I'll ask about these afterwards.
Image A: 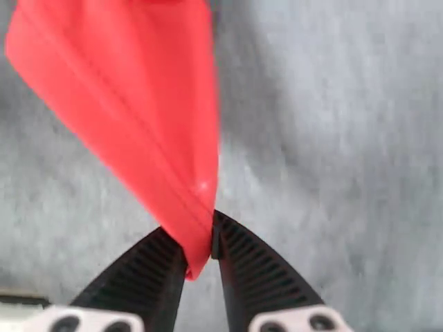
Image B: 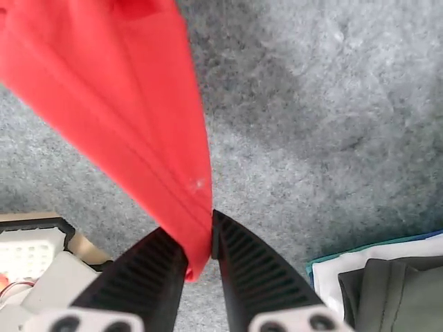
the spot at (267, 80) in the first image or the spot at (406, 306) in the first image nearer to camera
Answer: The spot at (267, 80) in the first image
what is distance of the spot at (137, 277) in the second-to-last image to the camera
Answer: 9.2cm
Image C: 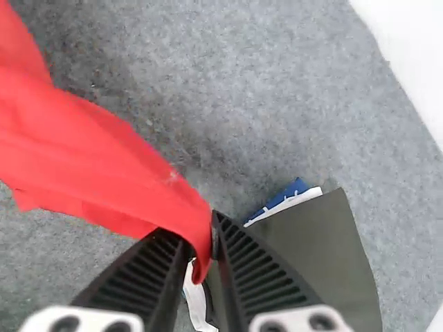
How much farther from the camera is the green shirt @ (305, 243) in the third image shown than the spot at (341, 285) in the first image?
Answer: 4.9cm
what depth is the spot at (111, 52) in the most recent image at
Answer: 27.7cm
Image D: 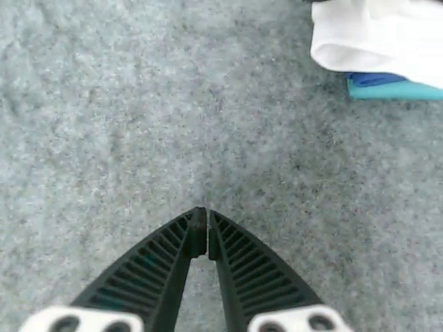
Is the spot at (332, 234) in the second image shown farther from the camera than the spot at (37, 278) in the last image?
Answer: Yes
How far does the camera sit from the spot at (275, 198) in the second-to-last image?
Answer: 33.5cm
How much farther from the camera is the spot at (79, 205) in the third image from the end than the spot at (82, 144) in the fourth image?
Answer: 8.7cm
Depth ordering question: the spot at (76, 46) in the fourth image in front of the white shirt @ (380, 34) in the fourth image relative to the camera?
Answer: No
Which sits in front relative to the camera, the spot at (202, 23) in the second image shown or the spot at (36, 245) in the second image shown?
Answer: The spot at (202, 23) in the second image shown
